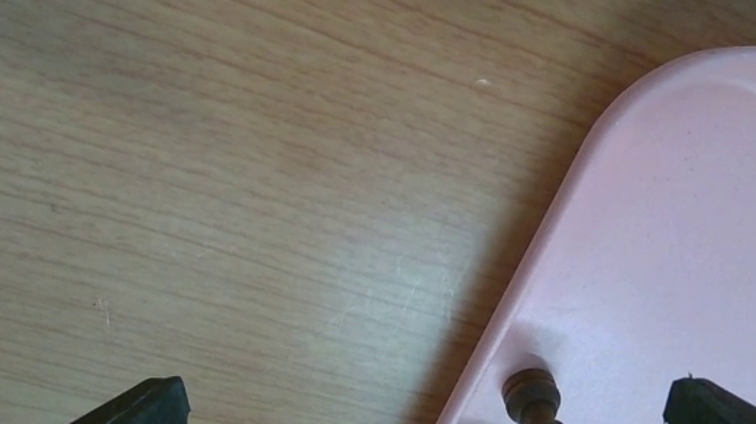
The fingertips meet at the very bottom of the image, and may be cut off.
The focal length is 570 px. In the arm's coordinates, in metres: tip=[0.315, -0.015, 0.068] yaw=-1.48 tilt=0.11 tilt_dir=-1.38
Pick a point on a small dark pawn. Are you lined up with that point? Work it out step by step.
Small dark pawn: at (530, 391)
Spot straight below the gripper: (403, 254)
Gap right in the picture ≈ 0.034 m
Gap up in the picture ≈ -0.039 m
Picture right, in the arm's axes = (cos(yaw), sin(yaw)) = (cos(-1.48), sin(-1.48)) = (0.091, -0.996)
Picture up, in the arm's axes = (-sin(yaw), cos(yaw)) = (0.996, 0.091)
Move = gap right · picture right + gap up · picture up = 0.034 · (0.091, -0.996) + (-0.039) · (0.996, 0.091) = (-0.036, -0.037) m
Target = tip + move = (0.315, -0.015) + (-0.036, -0.037) = (0.279, -0.052) m
Length of the move = √((-0.036)² + (-0.037)²) = 0.052 m
Lined up (within 0.02 m)? 0.052 ≥ 0.02, so no
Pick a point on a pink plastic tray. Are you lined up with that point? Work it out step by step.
Pink plastic tray: at (713, 242)
Spot straight below the gripper: (403, 254)
Gap right in the picture ≈ 0.081 m
Gap up in the picture ≈ 0.002 m
Picture right, in the arm's axes = (cos(yaw), sin(yaw)) = (cos(-1.48), sin(-1.48)) = (0.091, -0.996)
Picture up, in the arm's axes = (-sin(yaw), cos(yaw)) = (0.996, 0.091)
Move = gap right · picture right + gap up · picture up = 0.081 · (0.091, -0.996) + 0.002 · (0.996, 0.091) = (0.009, -0.080) m
Target = tip + move = (0.315, -0.015) + (0.009, -0.080) = (0.324, -0.095) m
Length of the move = √(0.009² + (-0.080)²) = 0.081 m
Lined up (within 0.02 m)? 0.081 ≥ 0.02, so no
